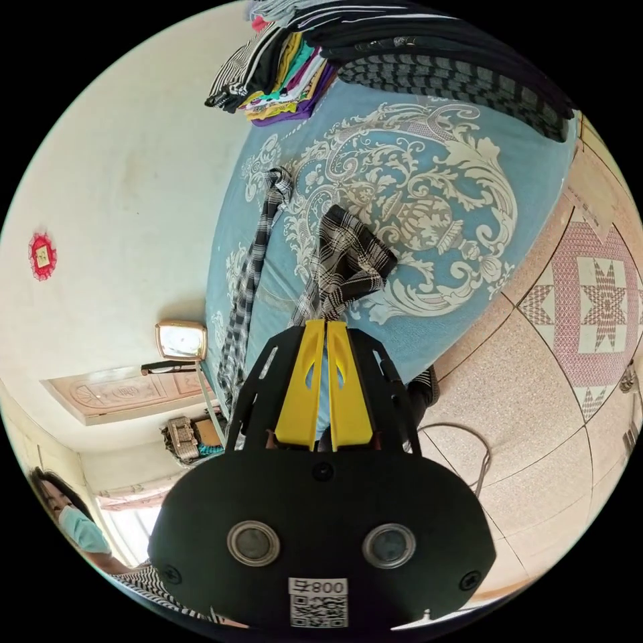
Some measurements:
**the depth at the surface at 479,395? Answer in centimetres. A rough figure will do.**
48 centimetres

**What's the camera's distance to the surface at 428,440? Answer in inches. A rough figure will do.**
25 inches

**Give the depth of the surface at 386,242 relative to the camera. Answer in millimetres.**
195 millimetres

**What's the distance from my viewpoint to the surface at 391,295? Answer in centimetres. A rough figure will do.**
20 centimetres

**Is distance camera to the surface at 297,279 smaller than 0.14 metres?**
no

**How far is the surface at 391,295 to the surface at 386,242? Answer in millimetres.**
61 millimetres

